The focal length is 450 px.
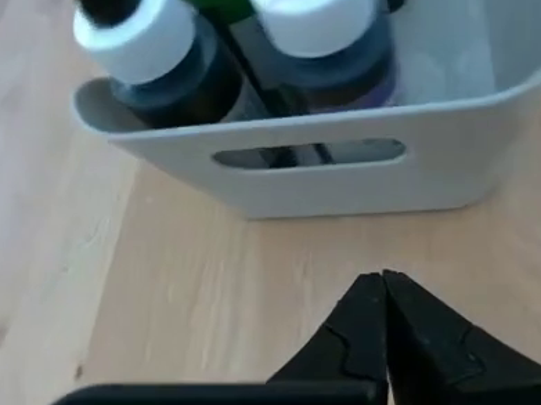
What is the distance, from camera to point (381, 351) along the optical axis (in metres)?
0.065

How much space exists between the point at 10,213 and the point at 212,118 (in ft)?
0.538

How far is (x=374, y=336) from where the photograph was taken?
2.75 inches

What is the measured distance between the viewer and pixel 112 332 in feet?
0.682

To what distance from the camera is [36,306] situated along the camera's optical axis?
0.750 ft

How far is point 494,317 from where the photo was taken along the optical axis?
0.499ft

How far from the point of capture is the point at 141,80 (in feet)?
0.457

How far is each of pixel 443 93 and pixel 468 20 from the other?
1.70 inches

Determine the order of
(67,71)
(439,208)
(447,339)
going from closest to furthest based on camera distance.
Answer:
1. (447,339)
2. (439,208)
3. (67,71)

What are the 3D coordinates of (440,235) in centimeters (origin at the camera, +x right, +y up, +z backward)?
(6.8, -1.3, -17.1)

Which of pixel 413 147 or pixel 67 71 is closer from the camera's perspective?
pixel 413 147

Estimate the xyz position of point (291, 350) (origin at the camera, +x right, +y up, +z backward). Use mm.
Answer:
(9, -58, -175)

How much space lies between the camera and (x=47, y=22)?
31.9 cm

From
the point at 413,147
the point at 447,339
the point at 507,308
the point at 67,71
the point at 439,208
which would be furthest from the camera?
the point at 67,71

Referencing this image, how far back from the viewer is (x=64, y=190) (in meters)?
0.252

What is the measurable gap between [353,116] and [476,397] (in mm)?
83

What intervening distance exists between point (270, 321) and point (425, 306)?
11.0 centimetres

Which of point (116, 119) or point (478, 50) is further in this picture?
point (478, 50)

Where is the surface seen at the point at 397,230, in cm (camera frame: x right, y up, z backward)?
(5.2, -1.1, -17.8)

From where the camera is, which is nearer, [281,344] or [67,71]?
[281,344]

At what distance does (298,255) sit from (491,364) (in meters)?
0.133

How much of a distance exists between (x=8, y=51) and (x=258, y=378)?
27.5cm

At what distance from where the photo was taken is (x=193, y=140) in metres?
0.137
